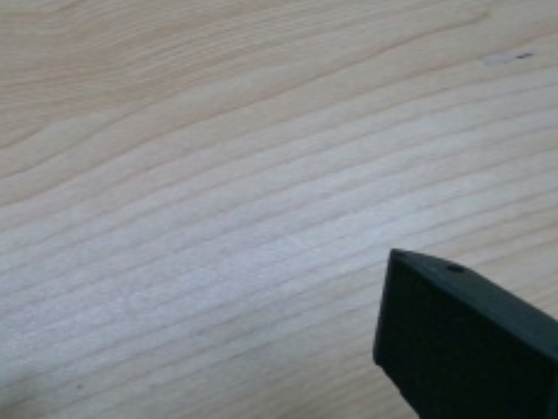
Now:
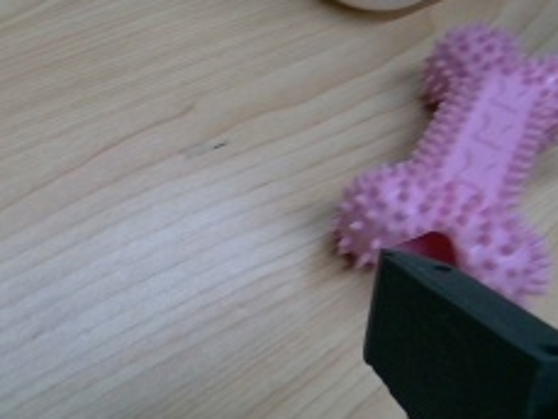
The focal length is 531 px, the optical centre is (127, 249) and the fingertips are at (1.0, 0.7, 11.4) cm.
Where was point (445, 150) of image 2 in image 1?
out of view
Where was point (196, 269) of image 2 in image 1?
[508, 175]
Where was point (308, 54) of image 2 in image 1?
out of view
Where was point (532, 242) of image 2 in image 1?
out of view
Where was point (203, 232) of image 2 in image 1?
[515, 140]
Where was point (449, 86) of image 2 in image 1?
out of view
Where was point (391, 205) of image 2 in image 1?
out of view
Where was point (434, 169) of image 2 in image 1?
out of view
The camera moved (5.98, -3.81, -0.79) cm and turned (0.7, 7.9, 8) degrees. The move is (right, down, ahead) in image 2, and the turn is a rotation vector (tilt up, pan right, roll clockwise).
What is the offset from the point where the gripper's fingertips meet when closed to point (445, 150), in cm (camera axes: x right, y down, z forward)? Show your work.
Same point in image 1: out of view, so can't triangulate
Depth by eye ~ 16.1 cm
Right of the camera = (x - centre x) * depth / focal length = (445 - 127) * 16.1 / 531 = 9.6 cm
Down from the camera = (y - centre y) * depth / focal length = (150 - 249) * 16.1 / 531 = -3.0 cm
From the fingertips = (right, down, depth) - fingertips = (9.6, -3.0, 16.1) - (1.0, 0.7, 11.4) = (8.6, -3.7, 4.7) cm
Between the fingers? no
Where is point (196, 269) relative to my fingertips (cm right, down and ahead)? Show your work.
Same point in image 1: (508, 175)
Lens distortion: small
Corrected for the turn = (508, 175) rotated by (-0.7, -7.9, -8) degrees = (394, 144)
Disparity in x = 394 - 196 = 198 px
Pixels from centre = 394 - 127 = 267 px
Depth = (focal length * move right - pixels from centre * move ahead) / disparity = (531 * 5.98 - 267 * (-0.79)) / 198 = (3175.38 - (-210.93)) / 198 = 3386.31 / 198 = 17.1 cm
Right of the camera = (x - centre x) * depth / focal length = (196 - 127) * 17.1 / 531 = 2.2 cm
Down from the camera = (y - centre y) * depth / focal length = (269 - 249) * 17.1 / 531 = 0.6 cm
From the fingertips = (right, down, depth) - fingertips = (2.2, 0.6, 17.1) - (1.0, 0.7, 11.4) = (1.2, -0.1, 5.7) cm
Between the fingers? no
